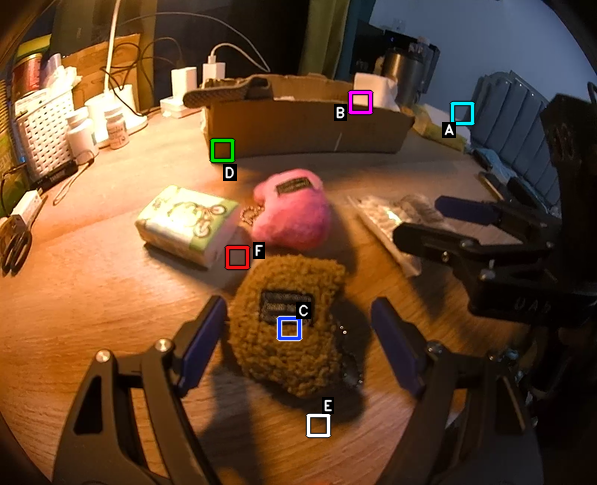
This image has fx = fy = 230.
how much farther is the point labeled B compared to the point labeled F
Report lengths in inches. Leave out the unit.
5.1

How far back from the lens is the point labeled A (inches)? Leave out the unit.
53.6

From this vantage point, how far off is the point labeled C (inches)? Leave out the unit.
3.7

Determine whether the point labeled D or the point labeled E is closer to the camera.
point labeled E

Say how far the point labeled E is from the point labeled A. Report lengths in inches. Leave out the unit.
89.4

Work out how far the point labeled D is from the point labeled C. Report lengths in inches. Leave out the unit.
7.5

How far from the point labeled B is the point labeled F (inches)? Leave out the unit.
11.1

